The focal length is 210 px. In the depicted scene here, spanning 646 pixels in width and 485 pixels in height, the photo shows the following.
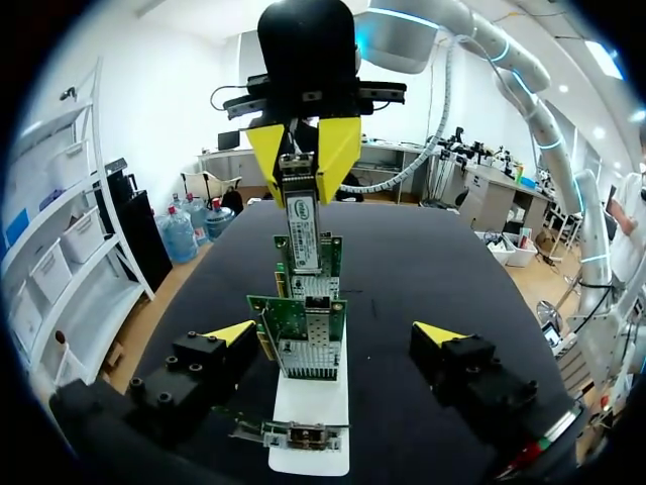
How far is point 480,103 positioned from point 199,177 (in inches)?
144.45

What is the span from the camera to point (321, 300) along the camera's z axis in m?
0.129

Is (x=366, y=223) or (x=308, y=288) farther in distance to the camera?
(x=366, y=223)

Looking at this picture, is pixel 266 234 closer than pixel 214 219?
Yes

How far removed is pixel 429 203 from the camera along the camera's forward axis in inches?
66.98

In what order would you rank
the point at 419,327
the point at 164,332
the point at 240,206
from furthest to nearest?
the point at 240,206
the point at 164,332
the point at 419,327

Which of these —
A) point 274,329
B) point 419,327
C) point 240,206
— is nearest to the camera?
point 419,327

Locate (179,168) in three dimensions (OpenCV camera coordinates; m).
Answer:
(-1.753, -0.896, 1.827)

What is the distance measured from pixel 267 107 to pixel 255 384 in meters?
0.284

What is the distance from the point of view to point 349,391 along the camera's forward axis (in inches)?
7.98

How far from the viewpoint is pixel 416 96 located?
2.173m

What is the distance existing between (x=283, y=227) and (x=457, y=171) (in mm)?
2124

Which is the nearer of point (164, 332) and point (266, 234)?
point (164, 332)

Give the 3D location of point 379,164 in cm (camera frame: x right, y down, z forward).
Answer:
(60.5, -109.4, 261.4)

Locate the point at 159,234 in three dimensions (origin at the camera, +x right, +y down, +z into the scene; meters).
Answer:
(-1.374, -0.096, 1.270)

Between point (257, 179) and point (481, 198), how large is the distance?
2912mm

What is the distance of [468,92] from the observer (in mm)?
1921

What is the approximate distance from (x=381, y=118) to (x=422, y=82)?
2.823ft

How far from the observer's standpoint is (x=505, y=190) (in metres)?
1.422

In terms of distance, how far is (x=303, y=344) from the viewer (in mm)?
157

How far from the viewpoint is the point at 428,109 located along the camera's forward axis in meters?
2.244

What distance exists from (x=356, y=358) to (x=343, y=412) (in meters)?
0.077

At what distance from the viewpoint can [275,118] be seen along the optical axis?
0.441ft
